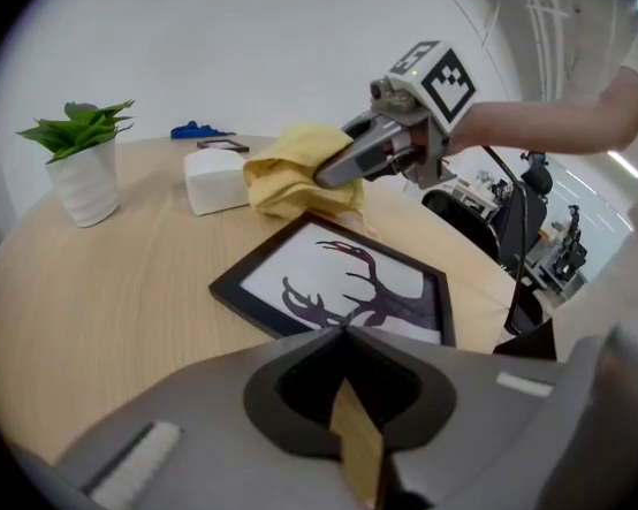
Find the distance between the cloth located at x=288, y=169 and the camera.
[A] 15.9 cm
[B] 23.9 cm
[A]
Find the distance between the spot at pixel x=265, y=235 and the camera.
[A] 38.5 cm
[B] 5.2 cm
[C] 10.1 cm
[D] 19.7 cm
[D]
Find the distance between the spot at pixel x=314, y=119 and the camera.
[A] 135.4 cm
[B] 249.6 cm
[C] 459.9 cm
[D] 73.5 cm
[D]
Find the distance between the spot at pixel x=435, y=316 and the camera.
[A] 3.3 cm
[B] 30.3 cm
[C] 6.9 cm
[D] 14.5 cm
[D]
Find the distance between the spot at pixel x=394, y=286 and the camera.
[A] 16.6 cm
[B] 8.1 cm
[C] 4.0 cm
[A]
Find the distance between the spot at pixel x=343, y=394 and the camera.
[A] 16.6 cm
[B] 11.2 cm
[B]
